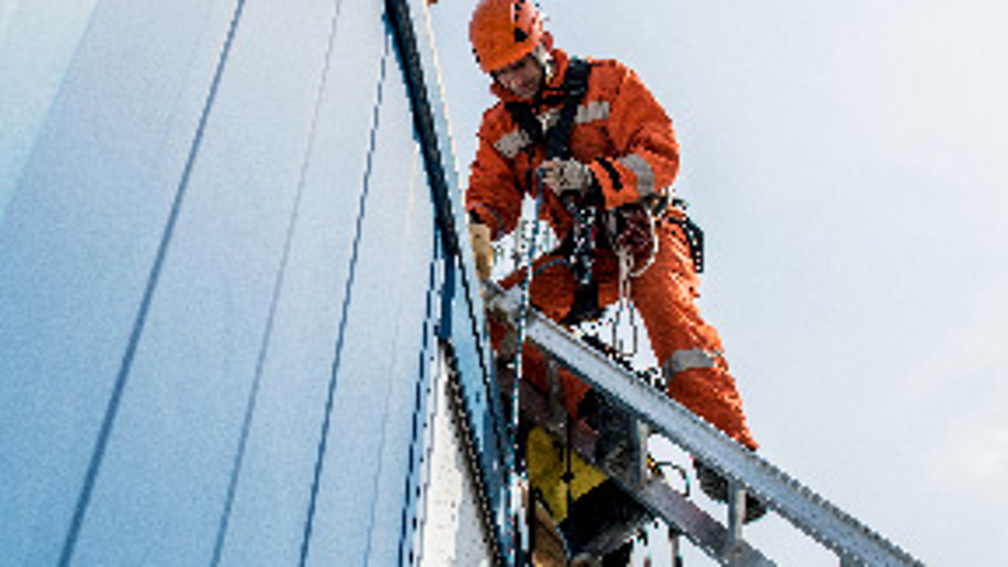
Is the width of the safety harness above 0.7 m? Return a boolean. False
